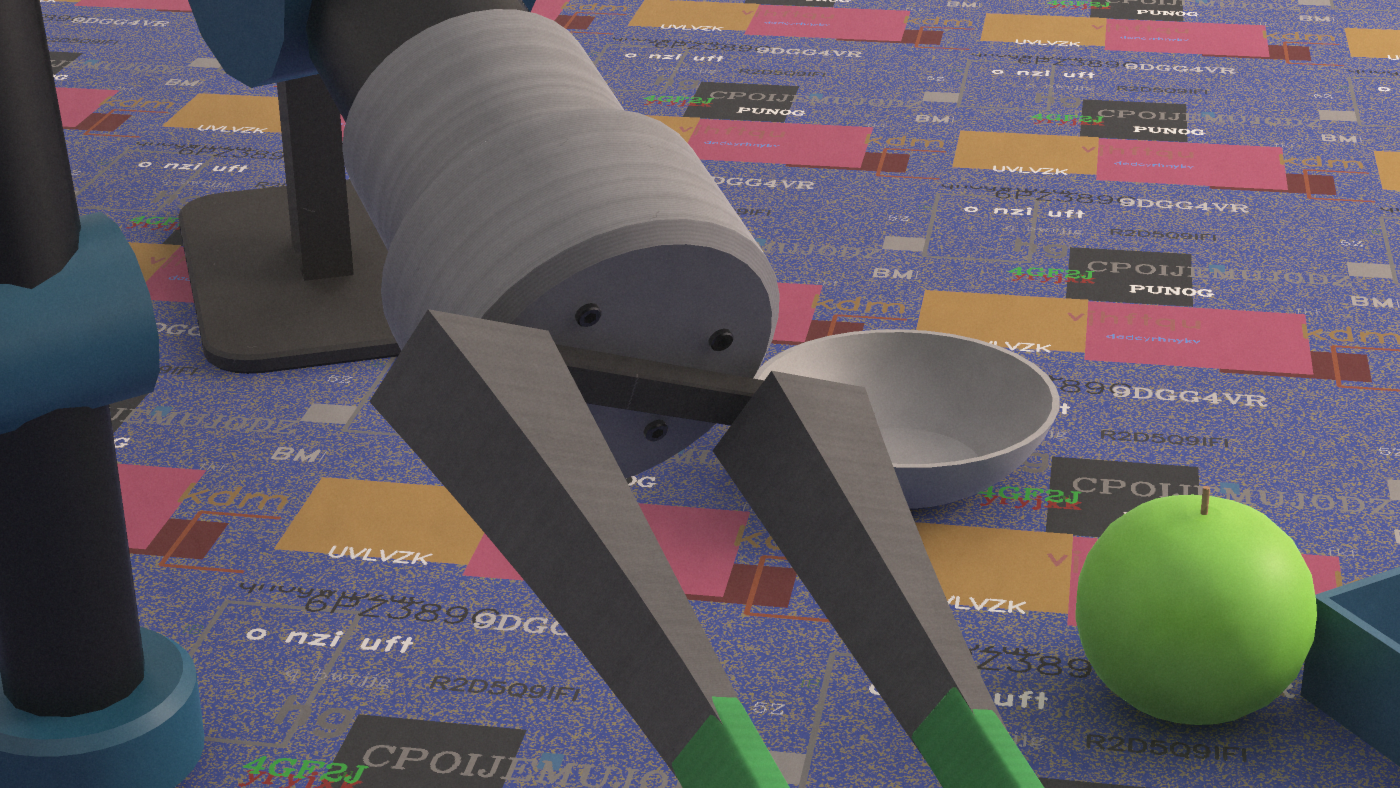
the spot at <892, 53> camera depth (centimetres): 151.3
the bowl seen at <937, 404> camera depth (centimetres): 102.7
the spot at <132, 486> camera depth (centimetres): 99.3
the spot at <8, 385> camera depth (centimetres): 70.9
the spot at <83, 514> camera depth (centimetres): 74.8
the spot at <1199, 592> camera depth (centimetres): 78.2
camera range to the spot at <1137, 279> (centimetres): 117.9
the spot at <1305, 381> depth estimate (centimetres): 107.2
